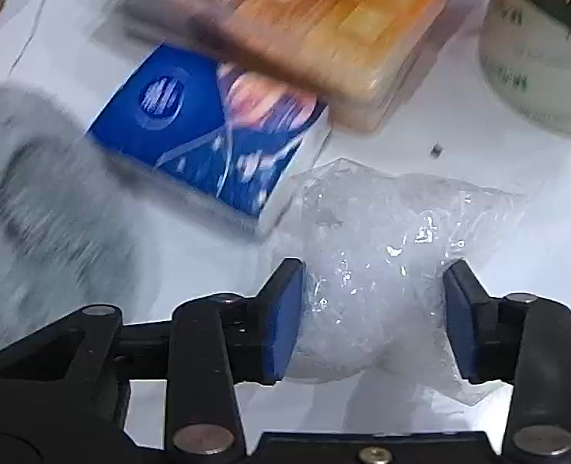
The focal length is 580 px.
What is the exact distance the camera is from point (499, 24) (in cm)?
19.7

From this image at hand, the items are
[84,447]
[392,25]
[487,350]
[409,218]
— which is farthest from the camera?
[392,25]

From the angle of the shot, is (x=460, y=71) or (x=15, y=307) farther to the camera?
(x=460, y=71)

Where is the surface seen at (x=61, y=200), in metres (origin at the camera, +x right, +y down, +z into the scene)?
(-0.060, -0.006, 0.147)

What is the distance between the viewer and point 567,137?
0.683 ft

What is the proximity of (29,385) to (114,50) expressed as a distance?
202 millimetres

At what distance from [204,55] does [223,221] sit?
0.07m

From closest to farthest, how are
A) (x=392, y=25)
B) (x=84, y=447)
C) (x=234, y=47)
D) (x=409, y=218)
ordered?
(x=84, y=447), (x=409, y=218), (x=392, y=25), (x=234, y=47)

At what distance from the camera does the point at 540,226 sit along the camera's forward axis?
7.54 inches

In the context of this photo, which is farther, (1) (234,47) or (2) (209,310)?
(1) (234,47)

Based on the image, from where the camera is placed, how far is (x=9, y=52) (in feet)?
0.80

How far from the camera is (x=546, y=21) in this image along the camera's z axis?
172 mm

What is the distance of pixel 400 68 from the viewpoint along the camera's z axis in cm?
18.4

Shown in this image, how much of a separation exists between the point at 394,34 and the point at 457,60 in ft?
0.20

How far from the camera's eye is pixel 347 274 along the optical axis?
13.1 cm

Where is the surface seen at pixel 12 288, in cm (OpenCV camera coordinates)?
(-6.9, 1.6, 13.4)

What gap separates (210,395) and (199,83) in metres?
0.15

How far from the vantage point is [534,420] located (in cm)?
6.2

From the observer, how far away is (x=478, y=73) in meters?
0.22

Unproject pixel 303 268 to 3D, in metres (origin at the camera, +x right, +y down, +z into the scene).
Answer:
(0.004, 0.008, 0.132)

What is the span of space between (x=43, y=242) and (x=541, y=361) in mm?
120

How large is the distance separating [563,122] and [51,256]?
0.608ft

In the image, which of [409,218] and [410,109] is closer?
[409,218]
